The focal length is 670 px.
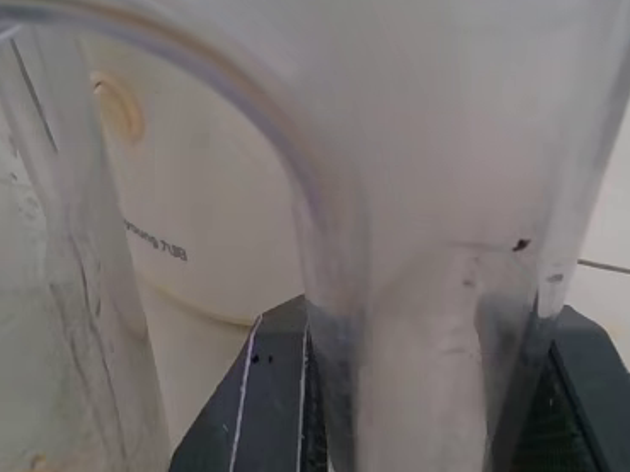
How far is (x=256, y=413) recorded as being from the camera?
0.211ft

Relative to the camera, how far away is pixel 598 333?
0.242 feet

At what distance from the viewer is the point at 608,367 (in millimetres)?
69

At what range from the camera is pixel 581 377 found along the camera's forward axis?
6.7 cm

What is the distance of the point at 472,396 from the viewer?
0.237ft

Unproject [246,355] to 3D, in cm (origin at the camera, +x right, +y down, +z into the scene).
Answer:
(-0.7, 1.3, 7.1)

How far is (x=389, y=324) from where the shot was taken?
68 mm

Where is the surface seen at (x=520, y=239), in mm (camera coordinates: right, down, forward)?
(20, 0, 66)

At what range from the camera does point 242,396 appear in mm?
66

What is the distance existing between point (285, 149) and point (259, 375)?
2.3cm

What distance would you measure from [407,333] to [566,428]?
0.02 meters

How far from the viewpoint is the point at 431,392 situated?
0.07 m

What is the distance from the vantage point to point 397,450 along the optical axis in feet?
0.25

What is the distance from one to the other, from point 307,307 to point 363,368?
0.035 feet

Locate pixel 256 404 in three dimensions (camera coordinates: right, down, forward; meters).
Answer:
(-0.006, 0.017, 0.065)
